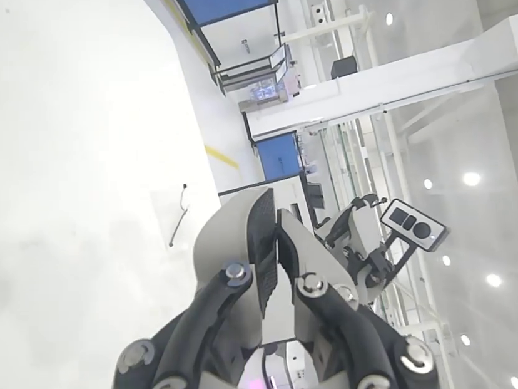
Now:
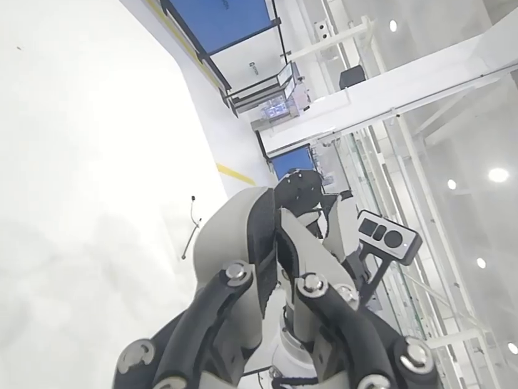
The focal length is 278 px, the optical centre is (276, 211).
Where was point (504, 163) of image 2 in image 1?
[478, 168]
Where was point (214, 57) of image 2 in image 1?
[205, 29]
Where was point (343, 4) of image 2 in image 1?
out of view
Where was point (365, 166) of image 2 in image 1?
[348, 159]
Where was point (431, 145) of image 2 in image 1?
[413, 143]
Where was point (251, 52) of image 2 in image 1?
[245, 29]
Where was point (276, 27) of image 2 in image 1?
[273, 5]
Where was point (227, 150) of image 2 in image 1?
[211, 128]
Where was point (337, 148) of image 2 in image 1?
[323, 138]
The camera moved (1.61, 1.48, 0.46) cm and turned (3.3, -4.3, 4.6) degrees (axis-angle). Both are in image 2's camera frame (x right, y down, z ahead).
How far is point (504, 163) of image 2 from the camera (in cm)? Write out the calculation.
Match in image 1: (478, 168)
Lens distortion: small
With the camera's turn undone = (478, 168) rotated by (-3.3, 4.3, -4.6) degrees = (506, 165)
Shift in x = 506 - 504 = 2 px, too small to triangulate
Depth: about 342.2 cm
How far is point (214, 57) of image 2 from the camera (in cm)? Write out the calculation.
Match in image 1: (205, 29)
Lens distortion: small
With the camera's turn undone = (205, 29) rotated by (-3.3, 4.3, -4.6) degrees = (216, 59)
Shift in x = 216 - 214 = 2 px, too small to triangulate
Depth: about 327.4 cm
